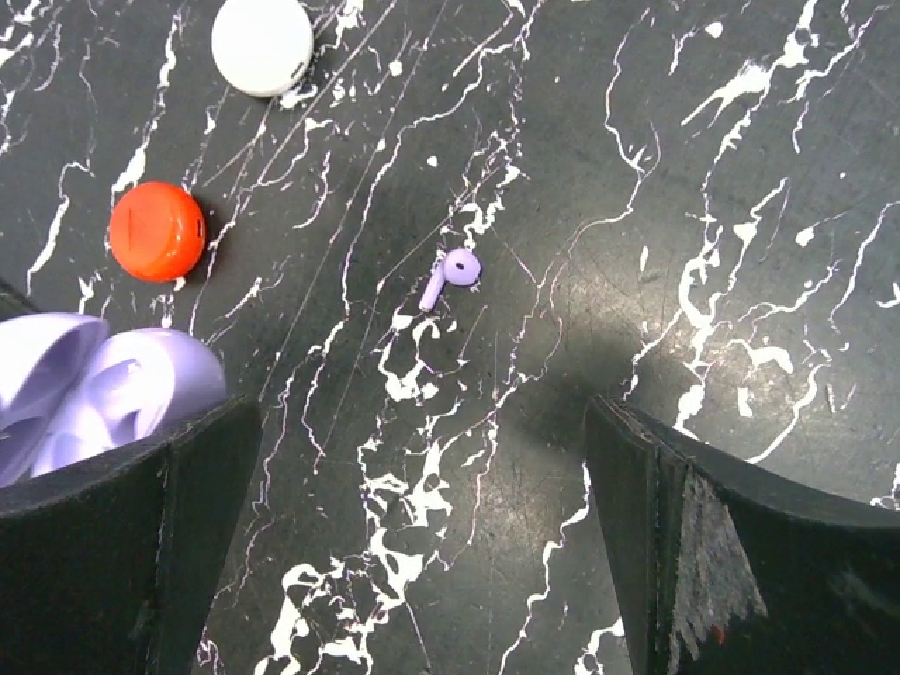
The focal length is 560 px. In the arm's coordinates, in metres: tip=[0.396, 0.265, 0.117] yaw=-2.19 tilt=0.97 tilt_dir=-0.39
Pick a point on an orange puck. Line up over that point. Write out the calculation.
Orange puck: at (158, 225)
Spot straight below the gripper: (496, 392)
Error right in the picture ≈ -0.160 m
Error up in the picture ≈ 0.080 m
Picture right, in the arm's axes = (cos(yaw), sin(yaw)) = (cos(-2.19), sin(-2.19)) = (-0.580, -0.814)
Picture up, in the arm's axes = (-sin(yaw), cos(yaw)) = (0.814, -0.580)
Move = error right × picture right + error up × picture up = -0.160 × (-0.580, -0.814) + 0.080 × (0.814, -0.580) = (0.158, 0.084) m
Target = tip + move = (0.396, 0.265) + (0.158, 0.084) = (0.554, 0.349) m
Length of the move = √(0.158² + 0.084²) = 0.179 m
Already lined up (within 0.02 m)? 0.179 ≥ 0.02, so no
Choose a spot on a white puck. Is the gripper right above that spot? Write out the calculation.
White puck: at (260, 35)
Spot straight below the gripper: (496, 392)
Error right in the picture ≈ -0.104 m
Error up in the picture ≈ 0.164 m
Picture right, in the arm's axes = (cos(yaw), sin(yaw)) = (cos(-2.19), sin(-2.19)) = (-0.580, -0.814)
Picture up, in the arm's axes = (-sin(yaw), cos(yaw)) = (0.814, -0.580)
Move = error right × picture right + error up × picture up = -0.104 × (-0.580, -0.814) + 0.164 × (0.814, -0.580) = (0.194, -0.010) m
Target = tip + move = (0.396, 0.265) + (0.194, -0.010) = (0.590, 0.255) m
Length of the move = √(0.194² + (-0.010)²) = 0.194 m
Lined up (within 0.02 m)? 0.194 ≥ 0.02, so no
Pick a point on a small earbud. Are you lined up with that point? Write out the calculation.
Small earbud: at (460, 267)
Spot straight below the gripper: (496, 392)
Error right in the picture ≈ -0.012 m
Error up in the picture ≈ 0.054 m
Picture right, in the arm's axes = (cos(yaw), sin(yaw)) = (cos(-2.19), sin(-2.19)) = (-0.580, -0.814)
Picture up, in the arm's axes = (-sin(yaw), cos(yaw)) = (0.814, -0.580)
Move = error right × picture right + error up × picture up = -0.012 × (-0.580, -0.814) + 0.054 × (0.814, -0.580) = (0.051, -0.022) m
Target = tip + move = (0.396, 0.265) + (0.051, -0.022) = (0.447, 0.243) m
Length of the move = √(0.051² + (-0.022)²) = 0.056 m
Lined up (within 0.02 m)? 0.056 ≥ 0.02, so no
